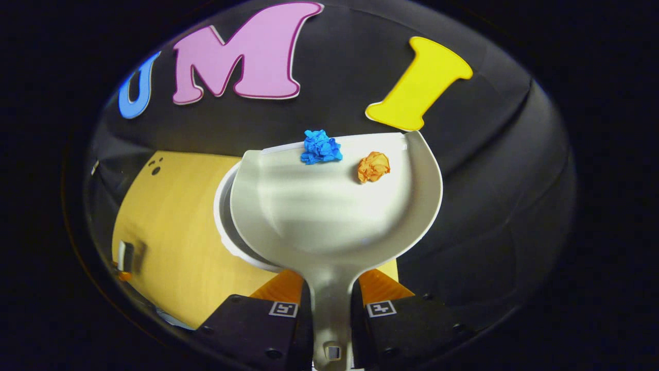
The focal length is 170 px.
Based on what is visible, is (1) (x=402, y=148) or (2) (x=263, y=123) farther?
(2) (x=263, y=123)

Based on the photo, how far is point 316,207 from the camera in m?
0.170

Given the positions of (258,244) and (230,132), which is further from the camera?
(230,132)

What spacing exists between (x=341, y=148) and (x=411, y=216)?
114mm

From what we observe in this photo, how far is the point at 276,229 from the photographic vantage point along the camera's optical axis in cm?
16.2

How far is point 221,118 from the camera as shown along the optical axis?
0.290m

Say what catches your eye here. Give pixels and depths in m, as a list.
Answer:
- dustpan [334,216]: 0.163 m

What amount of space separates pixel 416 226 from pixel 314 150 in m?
0.135

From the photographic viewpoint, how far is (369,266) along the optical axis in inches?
4.48

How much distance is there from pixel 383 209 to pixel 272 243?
115 mm

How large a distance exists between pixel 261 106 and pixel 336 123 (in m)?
0.168

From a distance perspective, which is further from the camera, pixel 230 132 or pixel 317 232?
pixel 230 132

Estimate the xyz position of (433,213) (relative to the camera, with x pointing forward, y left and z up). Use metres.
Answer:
(0.115, -0.084, -0.022)

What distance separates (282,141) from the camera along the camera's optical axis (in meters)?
0.386

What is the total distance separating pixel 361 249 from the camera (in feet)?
0.457

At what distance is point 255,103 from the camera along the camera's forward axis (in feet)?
0.892

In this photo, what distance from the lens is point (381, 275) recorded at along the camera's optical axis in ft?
0.344

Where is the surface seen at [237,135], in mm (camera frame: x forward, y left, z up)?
(353, 238, 158)
